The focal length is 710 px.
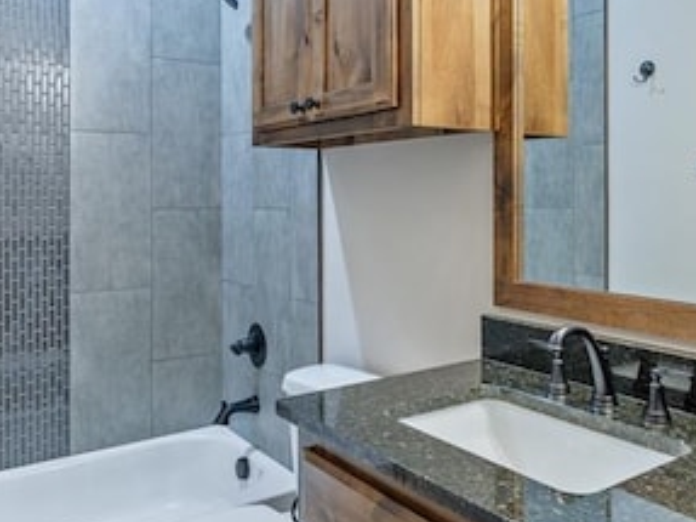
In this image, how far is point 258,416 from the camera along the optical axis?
9.17 feet

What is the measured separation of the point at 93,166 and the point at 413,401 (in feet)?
6.00

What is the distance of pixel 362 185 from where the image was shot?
2.06 metres

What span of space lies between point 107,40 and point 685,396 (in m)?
2.32

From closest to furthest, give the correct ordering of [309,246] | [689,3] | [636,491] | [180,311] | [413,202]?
[636,491]
[689,3]
[413,202]
[309,246]
[180,311]

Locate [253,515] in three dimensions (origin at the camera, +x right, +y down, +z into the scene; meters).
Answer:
(-0.26, 0.70, 2.05)

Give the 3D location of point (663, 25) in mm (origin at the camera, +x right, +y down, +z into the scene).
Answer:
(592, -442, 1277)

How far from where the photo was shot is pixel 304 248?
2.41m

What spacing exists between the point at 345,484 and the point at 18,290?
1.85m

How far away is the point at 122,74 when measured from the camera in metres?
2.70

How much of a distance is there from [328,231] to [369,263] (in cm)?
25

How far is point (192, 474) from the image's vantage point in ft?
9.46

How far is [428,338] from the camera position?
185cm

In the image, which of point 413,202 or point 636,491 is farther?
point 413,202

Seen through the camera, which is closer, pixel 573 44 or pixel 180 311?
pixel 573 44

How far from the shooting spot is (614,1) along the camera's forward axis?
1.35 metres

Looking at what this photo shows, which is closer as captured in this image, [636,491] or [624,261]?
[636,491]

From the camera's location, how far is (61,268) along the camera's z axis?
2.65 m

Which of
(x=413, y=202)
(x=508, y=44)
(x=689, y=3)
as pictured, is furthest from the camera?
(x=413, y=202)

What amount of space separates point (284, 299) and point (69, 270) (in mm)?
809

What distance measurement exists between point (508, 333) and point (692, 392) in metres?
0.44

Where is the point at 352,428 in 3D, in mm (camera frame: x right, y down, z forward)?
(10, 259, 1152)

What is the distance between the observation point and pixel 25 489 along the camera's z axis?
259 centimetres
